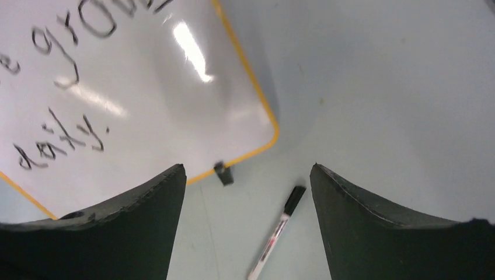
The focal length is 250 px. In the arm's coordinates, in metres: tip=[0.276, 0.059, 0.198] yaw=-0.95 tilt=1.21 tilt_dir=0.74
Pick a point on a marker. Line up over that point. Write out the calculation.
Marker: pixel (297, 191)
Spot straight below the gripper: (293, 196)
Offset right in the picture ≈ 0.007 m
Offset up in the picture ≈ 0.006 m
Picture right, in the arm's axes = (cos(yaw), sin(yaw)) = (cos(-0.95), sin(-0.95)) = (0.582, -0.813)
Picture up, in the arm's axes = (-sin(yaw), cos(yaw)) = (0.813, 0.582)
Move = offset right × picture right + offset up × picture up = 0.007 × (0.582, -0.813) + 0.006 × (0.813, 0.582) = (0.009, -0.002) m
Target = tip + move = (0.276, 0.059) + (0.009, -0.002) = (0.285, 0.057) m
Distance to move = √(0.009² + (-0.002)²) = 0.009 m
Lined up already (within 0.02 m)? 0.009 < 0.02, so yes
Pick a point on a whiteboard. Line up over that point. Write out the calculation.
Whiteboard: pixel (133, 98)
Spot straight below the gripper: (293, 196)
Offset right in the picture ≈ -0.159 m
Offset up in the picture ≈ 0.101 m
Picture right, in the arm's axes = (cos(yaw), sin(yaw)) = (cos(-0.95), sin(-0.95)) = (0.582, -0.813)
Picture up, in the arm's axes = (-sin(yaw), cos(yaw)) = (0.813, 0.582)
Move = offset right × picture right + offset up × picture up = -0.159 × (0.582, -0.813) + 0.101 × (0.813, 0.582) = (-0.010, 0.188) m
Target = tip + move = (0.276, 0.059) + (-0.010, 0.188) = (0.266, 0.247) m
Distance to move = √((-0.010)² + 0.188²) = 0.188 m
Lined up already (within 0.02 m)? 0.188 ≥ 0.02, so no
